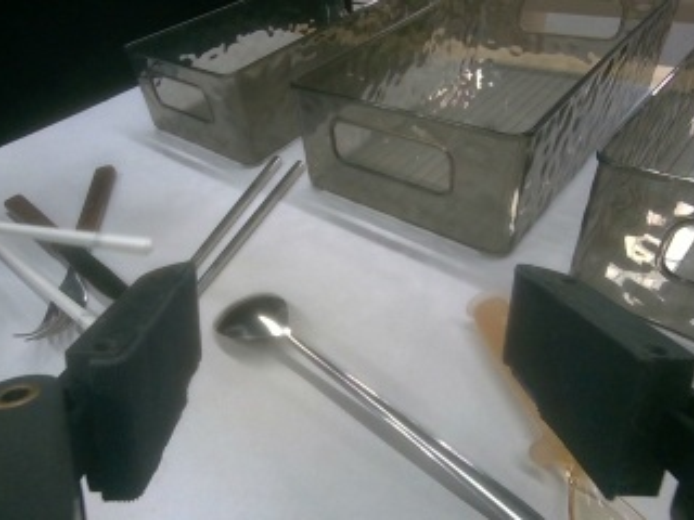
> Which is nearest the camera out of the surface at [371, 453] and the surface at [354, 291]?
Options: the surface at [354, 291] | the surface at [371, 453]
the surface at [371, 453]
> Taking depth into account, what's the distance between the surface at [395, 237] and the surface at [189, 46]?
Options: 0.142 meters | 0.305 meters
0.305 meters
> Does the camera see the surface at [189, 46] at a greater distance than the surface at [76, 289]?
Options: Yes | No
Yes
> Need depth of the surface at [367, 124] from the camera.
Options: 0.270 meters | 0.547 meters | 0.384 meters
0.270 meters
> How far does the camera sit from the surface at [512, 55]?
Options: 0.873 meters | 0.456 meters | 0.238 meters | 1.671 meters
0.456 meters
